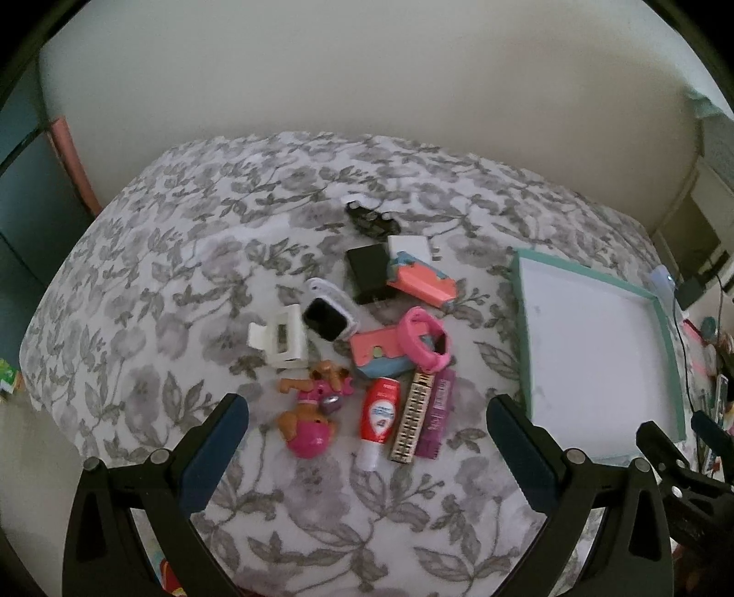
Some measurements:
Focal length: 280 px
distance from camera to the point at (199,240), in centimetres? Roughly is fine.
The camera is 32 centimetres from the point at (199,240).
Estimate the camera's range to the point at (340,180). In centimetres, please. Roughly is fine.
It's about 40 centimetres away.
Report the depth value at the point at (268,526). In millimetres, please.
Close to 170 millimetres.
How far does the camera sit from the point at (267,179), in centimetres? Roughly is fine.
Its depth is about 41 centimetres.
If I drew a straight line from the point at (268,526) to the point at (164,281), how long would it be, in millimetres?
roughly 308 millimetres
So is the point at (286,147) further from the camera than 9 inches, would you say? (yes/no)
Yes.
